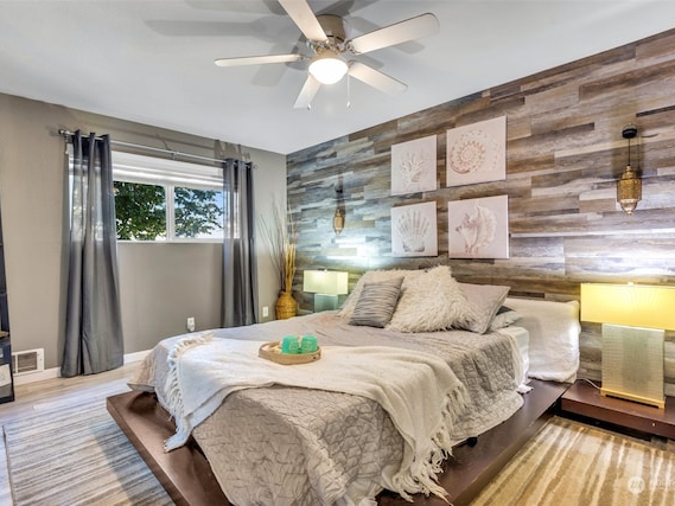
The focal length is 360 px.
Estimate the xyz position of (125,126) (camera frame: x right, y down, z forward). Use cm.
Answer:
(-218, -130, 368)

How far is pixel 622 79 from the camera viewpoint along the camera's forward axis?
97.0 inches

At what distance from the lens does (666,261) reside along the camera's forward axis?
2306mm

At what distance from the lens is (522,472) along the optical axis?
1.89 metres

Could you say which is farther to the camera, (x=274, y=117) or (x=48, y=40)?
(x=274, y=117)

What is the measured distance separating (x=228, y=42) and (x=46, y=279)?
2.68 meters

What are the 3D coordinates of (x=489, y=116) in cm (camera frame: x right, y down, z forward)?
(130, -117, 308)

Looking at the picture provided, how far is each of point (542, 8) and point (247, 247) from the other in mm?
3574

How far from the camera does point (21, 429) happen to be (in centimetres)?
239

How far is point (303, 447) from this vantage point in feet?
4.05

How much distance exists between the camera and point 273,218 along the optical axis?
495 centimetres

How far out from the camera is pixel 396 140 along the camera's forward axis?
3.74m

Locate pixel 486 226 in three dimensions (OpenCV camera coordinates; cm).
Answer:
(128, -22, 310)

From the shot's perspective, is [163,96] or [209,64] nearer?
[209,64]

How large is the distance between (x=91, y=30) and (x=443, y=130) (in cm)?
277

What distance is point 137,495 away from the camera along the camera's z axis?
1.75 meters

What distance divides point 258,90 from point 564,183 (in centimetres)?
256

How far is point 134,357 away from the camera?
3.75 m

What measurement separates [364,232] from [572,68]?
2325 millimetres

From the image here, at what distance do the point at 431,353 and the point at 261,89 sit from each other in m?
2.49

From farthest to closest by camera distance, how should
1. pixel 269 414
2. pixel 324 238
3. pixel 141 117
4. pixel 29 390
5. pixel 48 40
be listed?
pixel 324 238 → pixel 141 117 → pixel 29 390 → pixel 48 40 → pixel 269 414

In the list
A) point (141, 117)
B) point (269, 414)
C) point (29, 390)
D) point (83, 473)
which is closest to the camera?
point (269, 414)

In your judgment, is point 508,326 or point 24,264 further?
point 24,264
